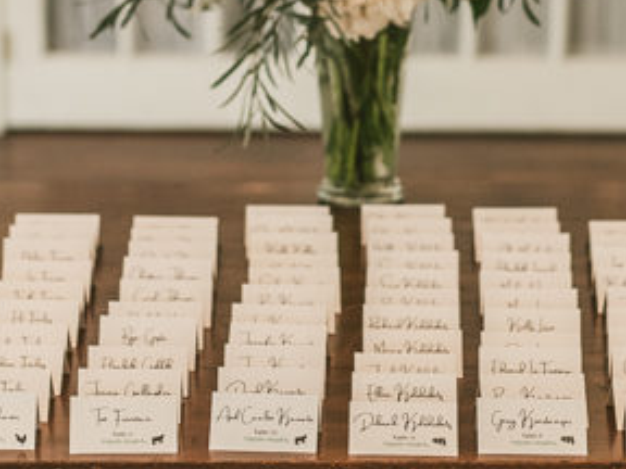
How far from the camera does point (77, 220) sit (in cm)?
188

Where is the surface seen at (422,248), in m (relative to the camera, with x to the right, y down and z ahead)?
(0.11, 0.01, 1.78)

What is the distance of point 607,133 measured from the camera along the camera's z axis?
5.09 metres

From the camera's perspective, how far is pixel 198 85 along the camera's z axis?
5116mm

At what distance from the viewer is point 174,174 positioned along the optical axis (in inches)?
183

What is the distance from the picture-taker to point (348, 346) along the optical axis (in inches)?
62.8

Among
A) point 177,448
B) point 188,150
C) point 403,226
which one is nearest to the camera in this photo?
point 177,448

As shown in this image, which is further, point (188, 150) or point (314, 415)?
point (188, 150)

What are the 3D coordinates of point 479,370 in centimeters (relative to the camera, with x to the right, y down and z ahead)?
(14, 12, 150)

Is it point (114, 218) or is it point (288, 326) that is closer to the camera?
point (288, 326)

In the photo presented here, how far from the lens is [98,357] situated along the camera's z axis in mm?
1516

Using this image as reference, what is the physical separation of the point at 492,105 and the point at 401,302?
3471mm

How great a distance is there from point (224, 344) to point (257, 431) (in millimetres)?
187

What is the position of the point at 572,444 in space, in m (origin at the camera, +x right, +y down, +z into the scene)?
(0.21, 0.17, 1.39)

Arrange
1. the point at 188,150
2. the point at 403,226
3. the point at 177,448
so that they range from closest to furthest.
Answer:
1. the point at 177,448
2. the point at 403,226
3. the point at 188,150

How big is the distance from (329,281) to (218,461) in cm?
34

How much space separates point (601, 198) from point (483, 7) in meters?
0.31

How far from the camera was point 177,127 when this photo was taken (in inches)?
203

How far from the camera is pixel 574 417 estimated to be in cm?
141

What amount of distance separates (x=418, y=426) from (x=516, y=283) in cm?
33

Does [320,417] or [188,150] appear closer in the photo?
[320,417]

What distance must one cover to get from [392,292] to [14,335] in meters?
0.36

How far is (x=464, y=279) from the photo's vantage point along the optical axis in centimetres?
177
